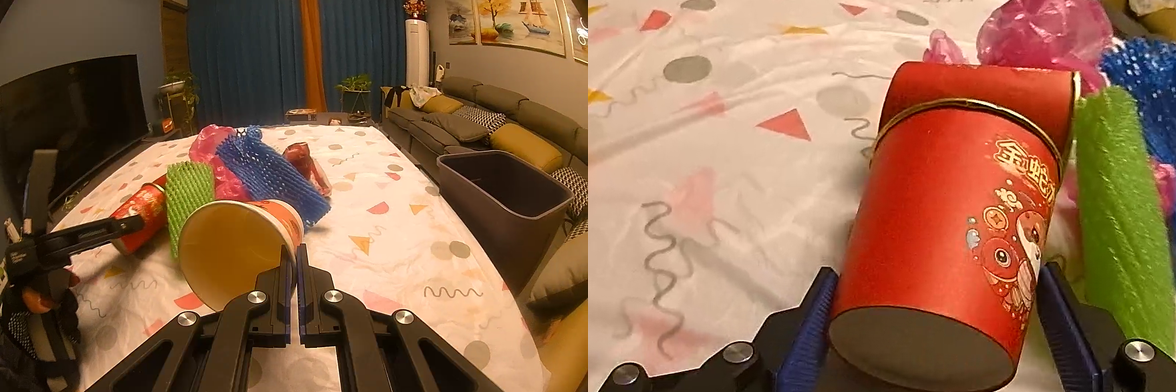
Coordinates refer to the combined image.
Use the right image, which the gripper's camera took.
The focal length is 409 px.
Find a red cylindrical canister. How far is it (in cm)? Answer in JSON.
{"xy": [945, 230], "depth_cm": 10.2}
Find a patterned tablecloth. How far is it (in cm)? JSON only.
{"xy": [610, 150], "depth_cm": 14.6}
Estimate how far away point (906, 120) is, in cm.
14.2
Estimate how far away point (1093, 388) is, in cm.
6.8
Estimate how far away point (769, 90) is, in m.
0.216
